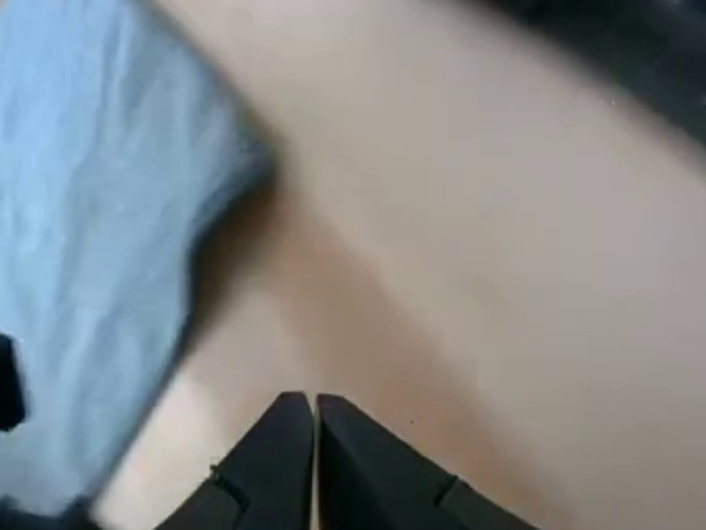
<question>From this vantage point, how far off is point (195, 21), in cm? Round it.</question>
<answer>24 cm</answer>
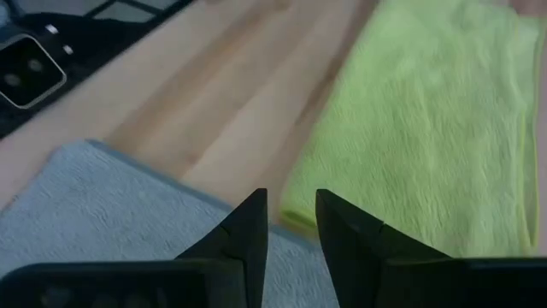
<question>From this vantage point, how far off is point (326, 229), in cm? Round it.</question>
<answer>9 cm</answer>
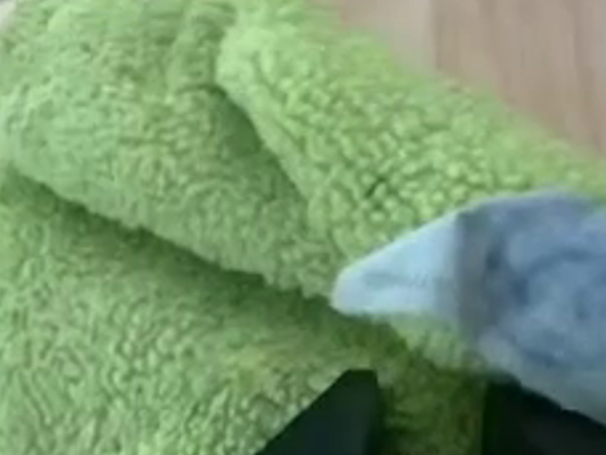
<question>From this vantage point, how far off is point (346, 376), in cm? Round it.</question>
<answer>10 cm</answer>
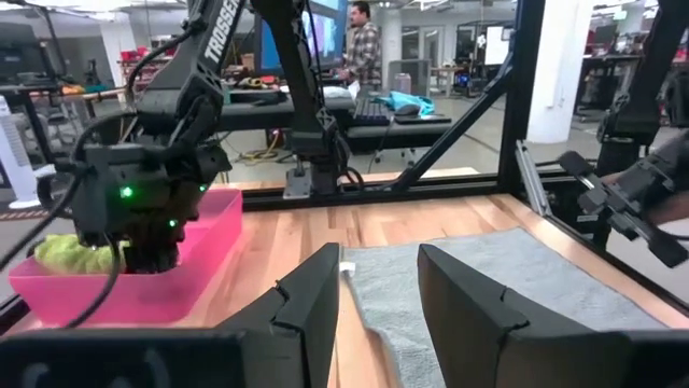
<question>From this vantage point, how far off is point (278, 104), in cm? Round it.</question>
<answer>100 cm</answer>
